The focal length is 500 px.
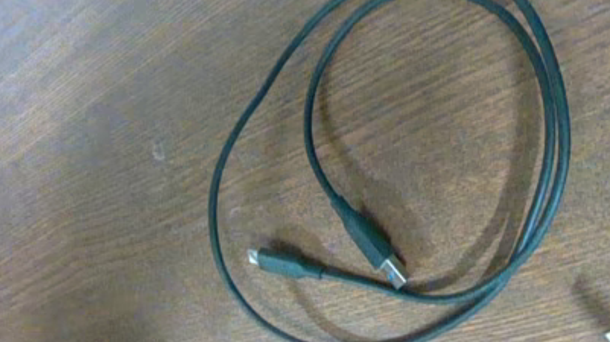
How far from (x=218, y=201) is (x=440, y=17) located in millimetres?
153

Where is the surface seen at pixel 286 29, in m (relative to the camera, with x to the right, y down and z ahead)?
(-0.008, -0.072, 0.261)

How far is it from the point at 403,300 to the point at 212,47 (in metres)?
0.174

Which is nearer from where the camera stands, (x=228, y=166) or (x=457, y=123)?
(x=457, y=123)

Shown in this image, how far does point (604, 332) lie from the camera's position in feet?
0.566

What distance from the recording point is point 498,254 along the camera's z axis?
196 mm

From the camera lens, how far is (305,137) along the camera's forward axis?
25.1cm

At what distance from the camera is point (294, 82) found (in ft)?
0.843

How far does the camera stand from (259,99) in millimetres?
268

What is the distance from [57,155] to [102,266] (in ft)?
0.287

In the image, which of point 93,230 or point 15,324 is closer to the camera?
point 93,230

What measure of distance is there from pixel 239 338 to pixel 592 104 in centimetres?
20.9

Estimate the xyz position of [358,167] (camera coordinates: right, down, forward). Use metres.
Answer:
(0.026, -0.001, 0.235)

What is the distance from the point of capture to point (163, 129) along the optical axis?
30.8 cm

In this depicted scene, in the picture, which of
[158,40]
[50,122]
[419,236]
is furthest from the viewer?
[50,122]

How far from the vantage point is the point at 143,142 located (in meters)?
0.318

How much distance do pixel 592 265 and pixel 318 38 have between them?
16.3 cm

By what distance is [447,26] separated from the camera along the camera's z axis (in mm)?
213

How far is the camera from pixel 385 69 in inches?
9.00

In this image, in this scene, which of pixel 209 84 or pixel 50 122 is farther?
pixel 50 122

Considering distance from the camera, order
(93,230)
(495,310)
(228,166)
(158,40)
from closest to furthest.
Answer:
(495,310) < (228,166) < (158,40) < (93,230)

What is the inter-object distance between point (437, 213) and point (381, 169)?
0.111 feet

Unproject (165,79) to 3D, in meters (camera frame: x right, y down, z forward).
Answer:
(-0.081, -0.054, 0.309)
